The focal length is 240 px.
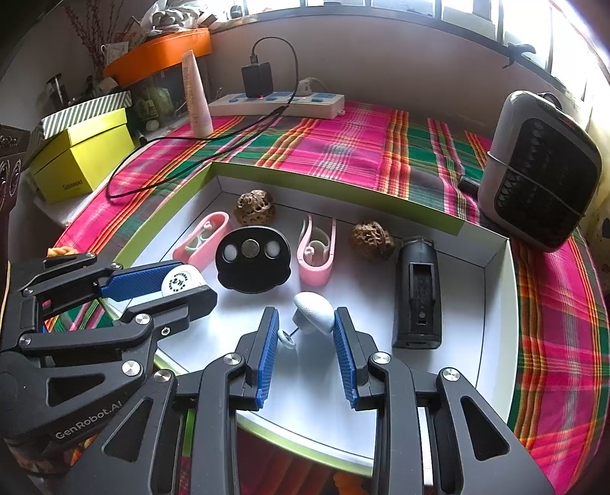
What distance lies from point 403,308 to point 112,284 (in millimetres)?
160

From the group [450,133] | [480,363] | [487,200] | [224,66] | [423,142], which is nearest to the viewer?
[480,363]

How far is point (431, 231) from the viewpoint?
144 mm

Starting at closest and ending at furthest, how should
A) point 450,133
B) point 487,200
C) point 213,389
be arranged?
1. point 213,389
2. point 487,200
3. point 450,133

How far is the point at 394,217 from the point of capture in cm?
15.0

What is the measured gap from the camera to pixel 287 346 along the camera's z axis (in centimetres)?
11.9

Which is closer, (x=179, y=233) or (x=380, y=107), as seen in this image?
(x=179, y=233)

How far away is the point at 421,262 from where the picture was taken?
122 millimetres

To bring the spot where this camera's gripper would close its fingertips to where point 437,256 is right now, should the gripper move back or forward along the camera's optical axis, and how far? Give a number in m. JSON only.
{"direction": "forward", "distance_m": 0.020}

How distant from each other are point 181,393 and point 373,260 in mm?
132

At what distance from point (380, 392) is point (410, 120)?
1.322 feet

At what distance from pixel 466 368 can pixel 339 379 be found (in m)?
0.077

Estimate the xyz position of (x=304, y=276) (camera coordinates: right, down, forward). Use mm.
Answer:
(1, 12, 138)

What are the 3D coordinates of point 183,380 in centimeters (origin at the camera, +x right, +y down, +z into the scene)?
(-4.3, 4.5, 6.8)

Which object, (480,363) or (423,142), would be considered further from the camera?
(423,142)

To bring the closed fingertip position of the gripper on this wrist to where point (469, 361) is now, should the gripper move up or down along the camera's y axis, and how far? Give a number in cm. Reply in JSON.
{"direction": "down", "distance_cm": 2.6}

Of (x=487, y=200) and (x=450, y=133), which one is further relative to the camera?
(x=450, y=133)

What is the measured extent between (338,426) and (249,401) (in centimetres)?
5.9

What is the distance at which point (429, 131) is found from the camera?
29.4 cm

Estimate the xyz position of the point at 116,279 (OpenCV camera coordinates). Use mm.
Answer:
(-103, 13, 99)

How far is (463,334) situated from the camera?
11.3 centimetres

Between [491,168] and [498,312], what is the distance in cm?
12.4

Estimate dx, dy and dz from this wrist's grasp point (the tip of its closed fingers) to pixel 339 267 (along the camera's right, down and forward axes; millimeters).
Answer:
(22, -28, 20)

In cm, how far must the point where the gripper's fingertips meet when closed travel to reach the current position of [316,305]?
2.3

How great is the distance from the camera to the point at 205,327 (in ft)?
0.424

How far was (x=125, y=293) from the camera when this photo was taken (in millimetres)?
106

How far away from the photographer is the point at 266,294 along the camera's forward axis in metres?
0.141
